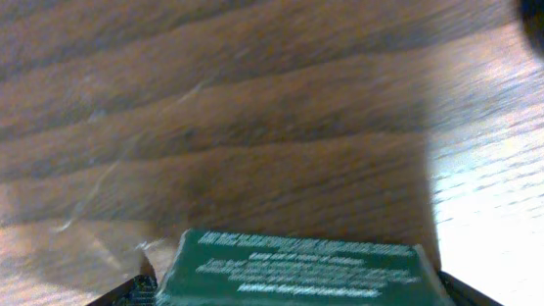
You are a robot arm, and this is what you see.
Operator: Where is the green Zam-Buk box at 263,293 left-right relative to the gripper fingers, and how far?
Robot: 0.3 centimetres left.
